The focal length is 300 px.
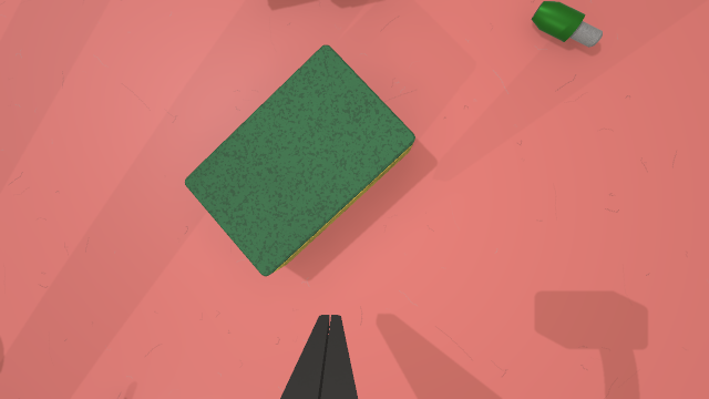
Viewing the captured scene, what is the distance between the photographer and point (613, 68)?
0.169 metres

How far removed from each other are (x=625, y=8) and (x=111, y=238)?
341mm

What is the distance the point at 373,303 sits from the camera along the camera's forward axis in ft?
0.589

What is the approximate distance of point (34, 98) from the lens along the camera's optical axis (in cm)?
20.6

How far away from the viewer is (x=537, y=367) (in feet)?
0.556

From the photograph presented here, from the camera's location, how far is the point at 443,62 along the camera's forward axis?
0.585 ft

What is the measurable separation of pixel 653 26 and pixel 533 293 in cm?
16.3

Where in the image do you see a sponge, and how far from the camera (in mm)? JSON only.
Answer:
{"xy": [299, 161], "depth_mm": 154}

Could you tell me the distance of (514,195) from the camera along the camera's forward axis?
173 millimetres

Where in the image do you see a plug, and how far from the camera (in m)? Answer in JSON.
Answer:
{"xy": [565, 23], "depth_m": 0.159}

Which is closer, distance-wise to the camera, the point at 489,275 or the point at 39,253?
the point at 489,275

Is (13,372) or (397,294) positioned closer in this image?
(397,294)

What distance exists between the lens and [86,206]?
0.656ft

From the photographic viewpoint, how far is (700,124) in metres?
0.164

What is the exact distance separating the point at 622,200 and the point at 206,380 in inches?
10.57

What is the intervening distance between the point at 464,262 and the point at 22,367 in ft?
0.982

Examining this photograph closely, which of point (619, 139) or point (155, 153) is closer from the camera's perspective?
point (619, 139)

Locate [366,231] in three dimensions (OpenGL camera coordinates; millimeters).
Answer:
(7, -19, -181)

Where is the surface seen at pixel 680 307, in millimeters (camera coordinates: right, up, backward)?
(177, -59, -163)
